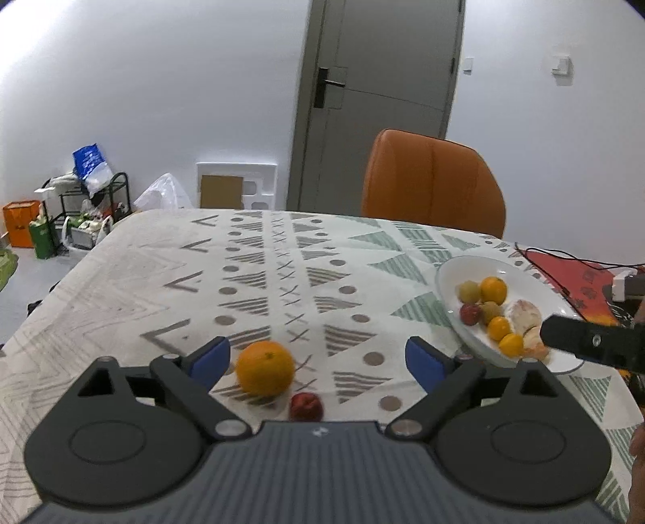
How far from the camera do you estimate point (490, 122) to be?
1.139 metres

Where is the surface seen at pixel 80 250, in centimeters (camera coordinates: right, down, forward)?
(-124.0, -9.6, 119.2)

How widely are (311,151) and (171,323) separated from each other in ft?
4.890

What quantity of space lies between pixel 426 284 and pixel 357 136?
1.407 meters

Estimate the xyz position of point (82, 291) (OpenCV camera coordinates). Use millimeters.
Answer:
(-259, 24, 251)

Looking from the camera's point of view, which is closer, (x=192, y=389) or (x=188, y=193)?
(x=192, y=389)

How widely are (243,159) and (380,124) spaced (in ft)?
2.561

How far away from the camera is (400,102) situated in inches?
56.89

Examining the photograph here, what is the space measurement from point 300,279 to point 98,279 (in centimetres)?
23.5

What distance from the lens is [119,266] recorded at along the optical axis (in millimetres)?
302

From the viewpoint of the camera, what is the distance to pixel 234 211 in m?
0.470

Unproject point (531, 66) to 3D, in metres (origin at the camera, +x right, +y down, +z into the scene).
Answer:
(0.879, -0.841, 0.786)

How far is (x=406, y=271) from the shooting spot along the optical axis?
0.367 metres

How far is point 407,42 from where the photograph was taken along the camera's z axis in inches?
49.32

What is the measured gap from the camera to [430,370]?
0.111m

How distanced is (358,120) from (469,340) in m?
1.528

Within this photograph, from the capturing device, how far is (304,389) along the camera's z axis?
0.687 feet

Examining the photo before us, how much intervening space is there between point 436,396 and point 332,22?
172.7 centimetres

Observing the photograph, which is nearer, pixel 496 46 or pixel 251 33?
pixel 496 46

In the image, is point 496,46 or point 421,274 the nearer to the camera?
point 421,274

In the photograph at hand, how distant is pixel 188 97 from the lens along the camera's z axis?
4.293 feet

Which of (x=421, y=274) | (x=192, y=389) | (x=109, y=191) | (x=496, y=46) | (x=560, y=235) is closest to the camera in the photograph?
(x=192, y=389)

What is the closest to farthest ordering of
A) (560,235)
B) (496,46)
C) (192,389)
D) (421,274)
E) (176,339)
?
(192,389)
(176,339)
(421,274)
(560,235)
(496,46)
